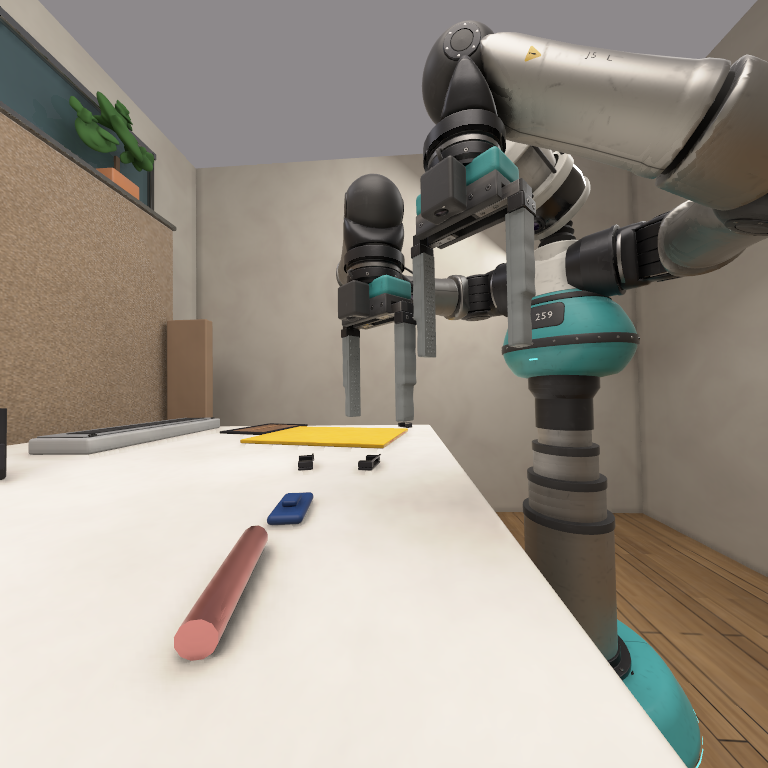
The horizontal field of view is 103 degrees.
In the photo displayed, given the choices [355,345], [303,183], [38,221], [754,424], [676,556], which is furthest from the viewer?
[303,183]

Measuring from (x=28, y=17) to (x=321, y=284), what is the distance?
170.8cm

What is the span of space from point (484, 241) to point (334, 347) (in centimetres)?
137.8

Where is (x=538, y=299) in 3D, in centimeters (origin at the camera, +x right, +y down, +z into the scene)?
(29.8, -16.3, 58.7)

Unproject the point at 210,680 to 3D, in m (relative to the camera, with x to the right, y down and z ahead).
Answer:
(-0.099, 0.168, 0.173)

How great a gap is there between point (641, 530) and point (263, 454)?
7.683 feet

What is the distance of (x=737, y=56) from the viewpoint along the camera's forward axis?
151.0 centimetres

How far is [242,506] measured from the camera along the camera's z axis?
43.6 centimetres

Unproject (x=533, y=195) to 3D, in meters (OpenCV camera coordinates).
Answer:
(0.273, -0.345, 0.556)

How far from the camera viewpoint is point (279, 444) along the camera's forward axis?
3.075 ft

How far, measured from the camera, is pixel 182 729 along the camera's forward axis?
0.148 meters

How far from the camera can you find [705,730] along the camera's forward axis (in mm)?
796

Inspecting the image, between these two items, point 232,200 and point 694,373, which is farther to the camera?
point 232,200

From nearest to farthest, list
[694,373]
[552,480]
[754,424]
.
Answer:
[552,480], [754,424], [694,373]

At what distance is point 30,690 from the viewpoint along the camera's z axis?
16.9 cm

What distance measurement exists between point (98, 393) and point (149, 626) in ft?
5.678

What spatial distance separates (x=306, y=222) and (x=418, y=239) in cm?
243.3

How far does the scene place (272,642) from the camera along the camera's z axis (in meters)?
0.198

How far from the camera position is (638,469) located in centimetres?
217.0

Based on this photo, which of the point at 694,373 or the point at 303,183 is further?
the point at 303,183

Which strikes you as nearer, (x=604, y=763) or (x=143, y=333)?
(x=604, y=763)

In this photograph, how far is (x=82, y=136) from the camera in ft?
4.779

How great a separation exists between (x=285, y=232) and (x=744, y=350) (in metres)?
2.879
